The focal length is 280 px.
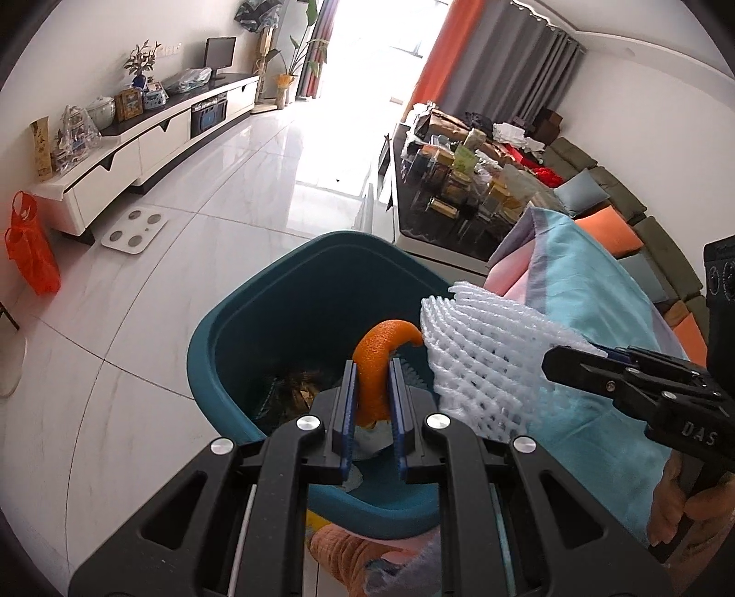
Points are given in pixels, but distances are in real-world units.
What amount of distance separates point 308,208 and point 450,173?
74.8 centimetres

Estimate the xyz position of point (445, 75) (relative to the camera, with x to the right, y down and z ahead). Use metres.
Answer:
(0.837, -2.489, 2.396)

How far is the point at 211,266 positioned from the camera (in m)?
0.932

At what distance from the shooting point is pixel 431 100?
267.7cm

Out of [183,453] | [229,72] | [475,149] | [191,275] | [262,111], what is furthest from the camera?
[262,111]

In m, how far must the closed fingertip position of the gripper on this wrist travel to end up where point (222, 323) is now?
0.094

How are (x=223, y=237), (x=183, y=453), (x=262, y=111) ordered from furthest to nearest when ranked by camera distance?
(x=262, y=111)
(x=223, y=237)
(x=183, y=453)

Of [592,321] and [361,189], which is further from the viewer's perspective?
[361,189]

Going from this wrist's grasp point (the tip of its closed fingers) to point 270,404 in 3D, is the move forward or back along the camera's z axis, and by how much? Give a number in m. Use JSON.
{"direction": "forward", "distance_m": 0.123}

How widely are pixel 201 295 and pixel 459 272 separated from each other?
0.846 meters

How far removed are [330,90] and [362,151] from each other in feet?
5.502

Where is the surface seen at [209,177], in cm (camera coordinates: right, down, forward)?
(-89.0, -64.2, 126.8)

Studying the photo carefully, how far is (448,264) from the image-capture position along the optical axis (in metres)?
0.800

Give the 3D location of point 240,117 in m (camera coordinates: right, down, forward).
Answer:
(-1.093, -1.484, 1.838)

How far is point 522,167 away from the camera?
6.287 feet

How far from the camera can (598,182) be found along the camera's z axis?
1.576m

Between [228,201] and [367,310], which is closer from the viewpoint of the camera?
[367,310]

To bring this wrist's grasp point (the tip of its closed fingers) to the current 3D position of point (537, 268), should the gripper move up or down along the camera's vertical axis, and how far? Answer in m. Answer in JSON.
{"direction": "up", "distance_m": 0.062}

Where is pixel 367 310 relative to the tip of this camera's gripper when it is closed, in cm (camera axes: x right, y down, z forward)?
(-0.3, -2.1, 12.6)

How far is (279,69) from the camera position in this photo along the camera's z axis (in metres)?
2.030

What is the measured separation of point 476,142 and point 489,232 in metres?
0.855

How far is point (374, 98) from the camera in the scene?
2.871 m

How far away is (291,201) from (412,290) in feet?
4.186

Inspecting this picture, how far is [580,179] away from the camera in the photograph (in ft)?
5.367

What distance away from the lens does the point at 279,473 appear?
5.4 cm

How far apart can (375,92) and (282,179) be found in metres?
2.345

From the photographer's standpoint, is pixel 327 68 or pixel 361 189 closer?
pixel 361 189
